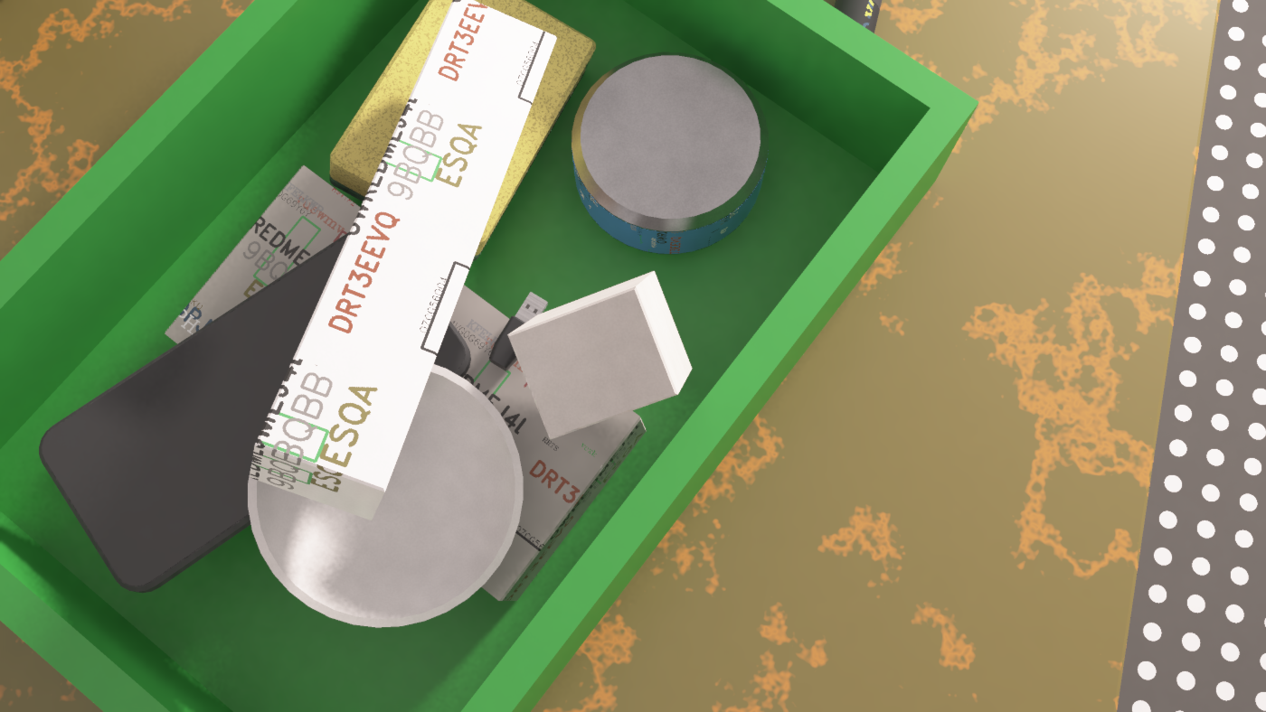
Operator: Range to point (557,402), in mm? Just the number.
Robot: 434
Operator: How far off is the bowl at (415,524) from whoever took this picture, in mm? Just the number.
Robot: 473
Operator: Which lies at the greater depth: the box at (403,266) or point (349,194)?
Robot: point (349,194)
Operator: camera to the block at (601,355) distance pls
Use mm. Just the number.
Robot: 429
Operator: Camera-wise, point (1208,660) or the can at (669,152), which is closer?
Robot: can at (669,152)
